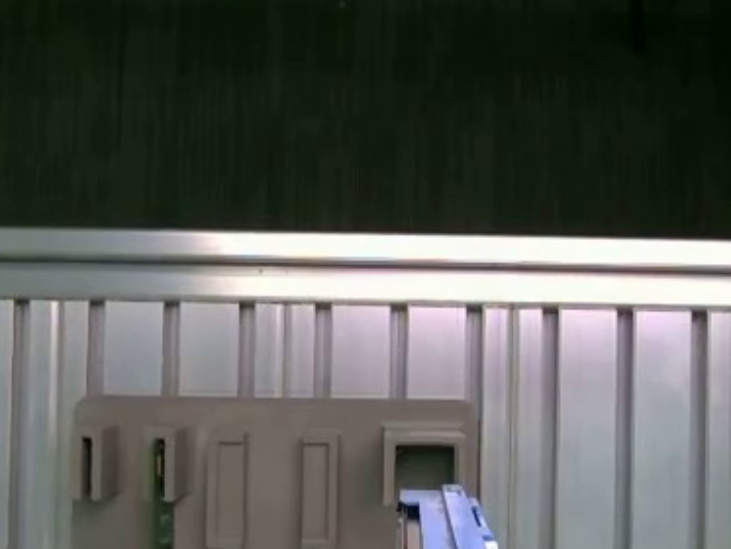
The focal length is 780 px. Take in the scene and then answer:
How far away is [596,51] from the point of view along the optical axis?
4.089ft

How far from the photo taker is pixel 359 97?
1260mm

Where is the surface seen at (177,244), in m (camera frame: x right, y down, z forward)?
(-0.098, -0.015, 0.413)

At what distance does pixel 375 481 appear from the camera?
1.274 ft

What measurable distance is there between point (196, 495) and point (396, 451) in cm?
10.4

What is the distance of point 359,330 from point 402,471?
0.08 meters

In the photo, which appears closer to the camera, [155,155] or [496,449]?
[496,449]

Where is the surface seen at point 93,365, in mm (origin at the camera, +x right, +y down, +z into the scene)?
(-142, 48, 410)

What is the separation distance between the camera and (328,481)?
1.250ft

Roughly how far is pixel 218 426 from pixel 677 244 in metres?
0.26

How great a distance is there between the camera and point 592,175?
4.031 feet

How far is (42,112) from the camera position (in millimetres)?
1287

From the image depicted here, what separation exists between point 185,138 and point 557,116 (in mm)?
593

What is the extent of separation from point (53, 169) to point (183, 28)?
1.001 ft

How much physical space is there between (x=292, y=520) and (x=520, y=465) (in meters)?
0.12

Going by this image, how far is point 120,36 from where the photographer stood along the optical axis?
1.29m

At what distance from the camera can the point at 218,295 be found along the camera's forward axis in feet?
1.35

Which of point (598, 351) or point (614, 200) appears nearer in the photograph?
point (598, 351)

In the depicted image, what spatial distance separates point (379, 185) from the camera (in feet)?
4.09

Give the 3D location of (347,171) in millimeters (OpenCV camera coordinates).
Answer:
(-26, -161, 1250)

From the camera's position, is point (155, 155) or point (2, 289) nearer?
point (2, 289)
